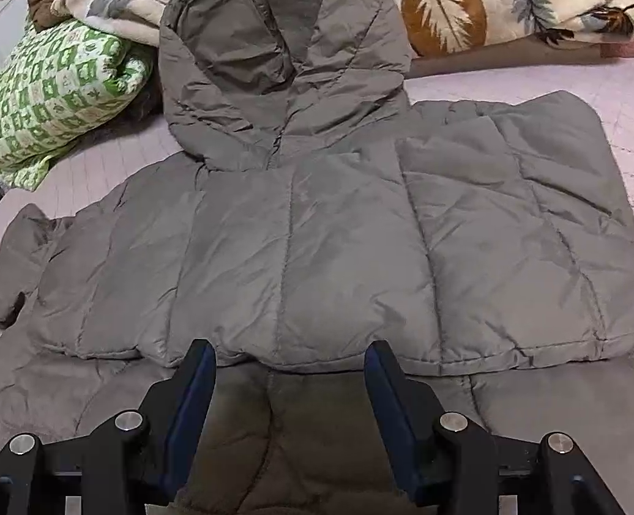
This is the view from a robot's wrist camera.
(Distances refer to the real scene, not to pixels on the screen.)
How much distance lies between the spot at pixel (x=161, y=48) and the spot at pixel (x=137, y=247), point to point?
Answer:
256 mm
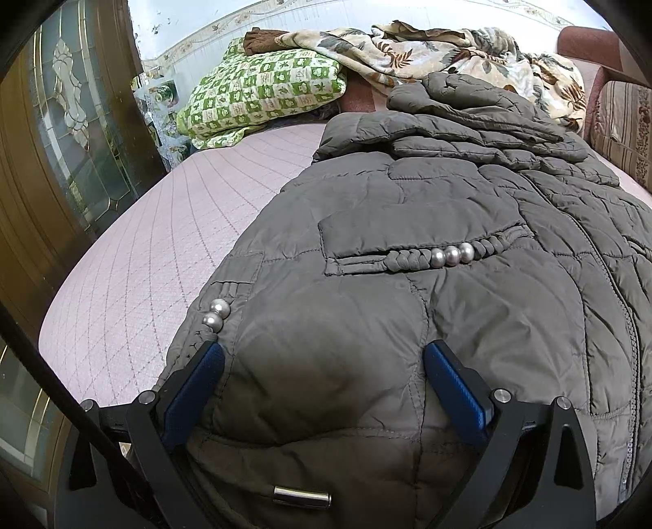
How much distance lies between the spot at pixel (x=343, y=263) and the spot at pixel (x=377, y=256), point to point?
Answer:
18 mm
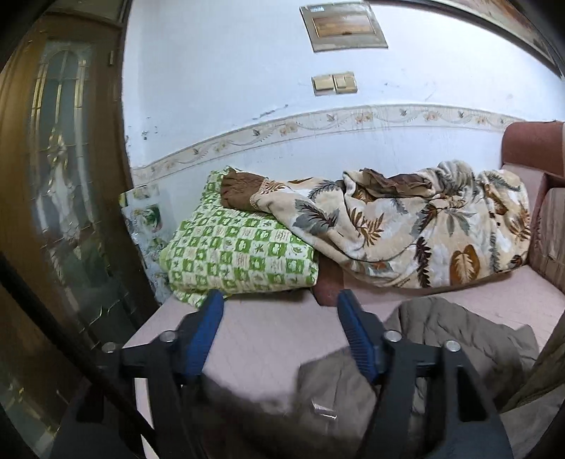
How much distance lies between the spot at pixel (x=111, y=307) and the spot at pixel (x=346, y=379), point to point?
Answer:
1005 mm
